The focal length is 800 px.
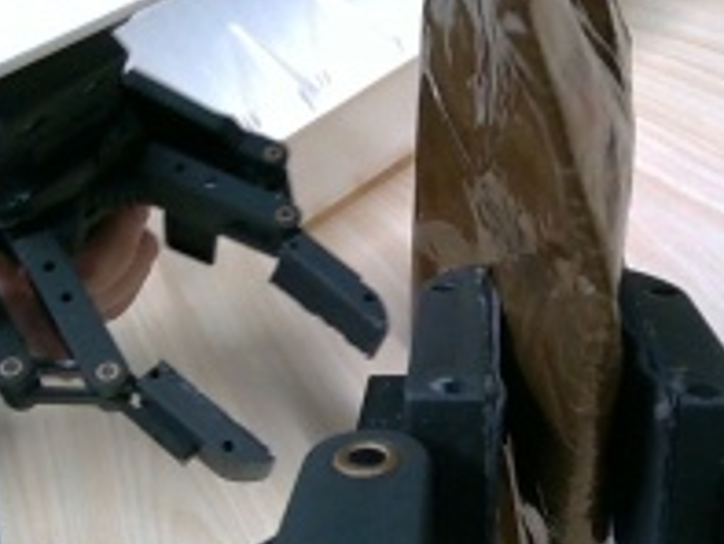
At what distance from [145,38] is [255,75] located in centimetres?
6.2

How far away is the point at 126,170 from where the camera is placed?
25.1 centimetres

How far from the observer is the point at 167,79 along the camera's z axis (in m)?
0.46

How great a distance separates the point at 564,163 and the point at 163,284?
365 millimetres

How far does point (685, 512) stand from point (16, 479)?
1.127 feet

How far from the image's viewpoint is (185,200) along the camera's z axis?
24.9 cm

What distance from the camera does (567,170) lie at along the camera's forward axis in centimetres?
7.8

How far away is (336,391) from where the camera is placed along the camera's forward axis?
309 mm

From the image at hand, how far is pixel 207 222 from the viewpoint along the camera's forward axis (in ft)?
0.83

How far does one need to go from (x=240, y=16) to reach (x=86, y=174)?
24.8 cm

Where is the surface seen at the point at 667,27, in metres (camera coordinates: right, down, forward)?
(0.154, -0.124, 0.388)

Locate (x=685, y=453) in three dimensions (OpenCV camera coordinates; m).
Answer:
(0.030, 0.017, 0.070)

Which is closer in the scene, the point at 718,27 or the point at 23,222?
the point at 23,222

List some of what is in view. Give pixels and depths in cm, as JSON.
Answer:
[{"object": "bin", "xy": [314, 34], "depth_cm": 47.8}, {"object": "foil", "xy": [553, 384], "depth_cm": 8.3}]

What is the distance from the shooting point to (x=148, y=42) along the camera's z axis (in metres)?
0.45

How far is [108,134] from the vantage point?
24.8 centimetres

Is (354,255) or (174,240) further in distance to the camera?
(354,255)

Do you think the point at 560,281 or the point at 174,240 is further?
the point at 174,240
